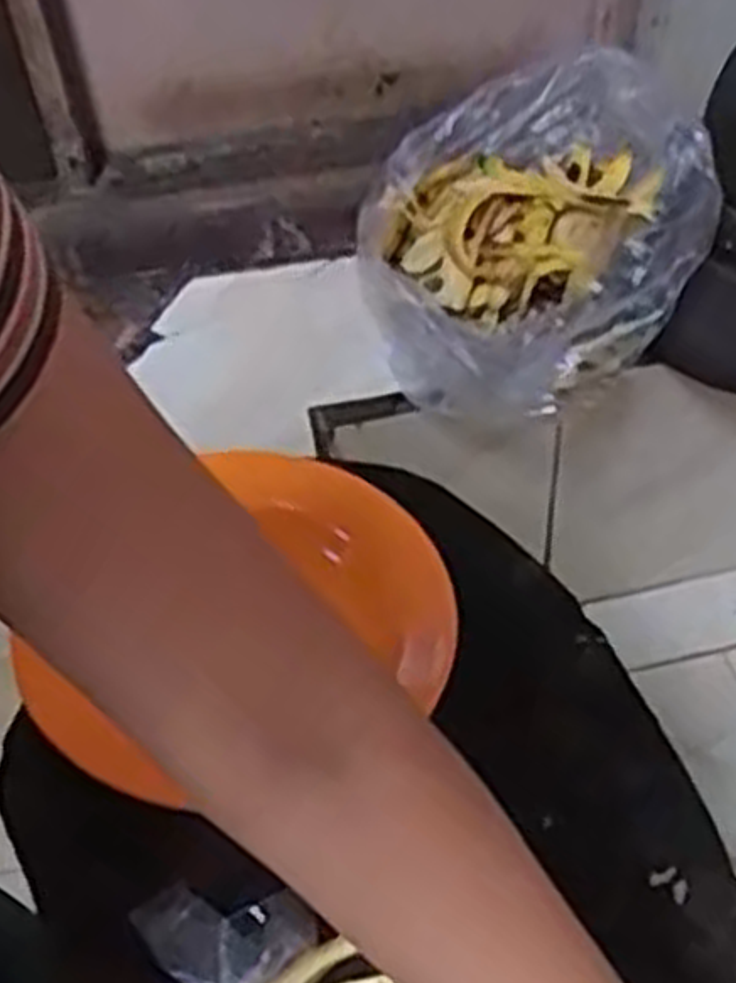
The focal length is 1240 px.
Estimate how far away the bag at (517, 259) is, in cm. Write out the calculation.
Opposite edges: (382, 337), (705, 129)
Real size ≈ 23.5 cm
Apparent size = √((705 - 382)² + (337 - 129)²) = 384 px
Depth = focal length · real size / apparent size = 1240 · 23.5 / 384 = 75.9 cm
